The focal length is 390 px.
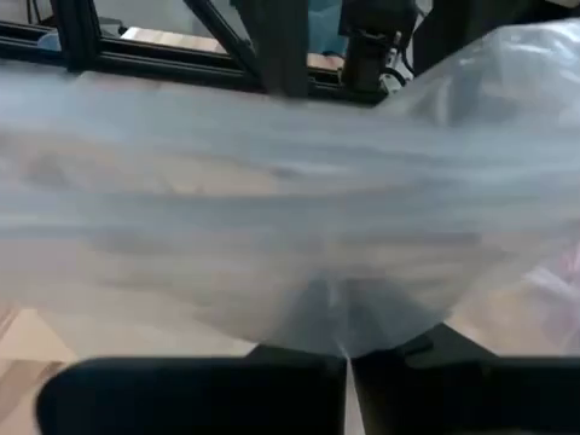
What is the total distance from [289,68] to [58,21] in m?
0.487

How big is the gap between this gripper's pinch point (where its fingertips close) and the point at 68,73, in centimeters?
52.9

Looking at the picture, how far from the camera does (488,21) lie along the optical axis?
11.6cm

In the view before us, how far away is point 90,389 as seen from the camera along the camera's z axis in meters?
0.035

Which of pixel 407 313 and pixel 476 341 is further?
pixel 476 341

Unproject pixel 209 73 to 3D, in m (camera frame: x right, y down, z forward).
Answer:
(-0.104, -0.187, 0.509)

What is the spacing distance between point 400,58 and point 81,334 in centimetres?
46.5

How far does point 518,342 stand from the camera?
26.2 cm

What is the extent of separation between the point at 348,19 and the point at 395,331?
1.541 ft

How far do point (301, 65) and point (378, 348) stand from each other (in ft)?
0.252

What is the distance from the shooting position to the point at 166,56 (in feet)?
1.751

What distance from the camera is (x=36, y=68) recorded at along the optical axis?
1.653ft

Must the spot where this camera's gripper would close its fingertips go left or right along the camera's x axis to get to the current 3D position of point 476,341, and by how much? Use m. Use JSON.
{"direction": "right", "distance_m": 0.115}

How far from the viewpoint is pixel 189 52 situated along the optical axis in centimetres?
53.5

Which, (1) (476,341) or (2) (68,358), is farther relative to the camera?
(1) (476,341)

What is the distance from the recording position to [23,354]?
225mm

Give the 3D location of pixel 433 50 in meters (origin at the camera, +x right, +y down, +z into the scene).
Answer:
(0.051, -0.059, 0.135)

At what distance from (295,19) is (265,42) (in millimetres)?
11

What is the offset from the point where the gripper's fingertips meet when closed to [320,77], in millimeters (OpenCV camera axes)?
(28, -212, 433)

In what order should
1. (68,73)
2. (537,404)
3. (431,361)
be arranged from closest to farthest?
(537,404)
(431,361)
(68,73)

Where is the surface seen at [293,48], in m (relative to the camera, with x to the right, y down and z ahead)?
(0.001, -0.046, 0.107)

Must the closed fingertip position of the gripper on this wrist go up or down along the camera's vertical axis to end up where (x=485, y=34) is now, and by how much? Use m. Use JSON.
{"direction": "up", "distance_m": 0.074}

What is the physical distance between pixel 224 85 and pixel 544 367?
0.528m

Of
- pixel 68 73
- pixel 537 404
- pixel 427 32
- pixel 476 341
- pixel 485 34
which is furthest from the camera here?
pixel 68 73

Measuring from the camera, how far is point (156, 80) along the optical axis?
1.675 feet

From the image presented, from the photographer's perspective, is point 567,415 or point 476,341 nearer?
point 567,415

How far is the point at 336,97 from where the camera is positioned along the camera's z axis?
0.519m
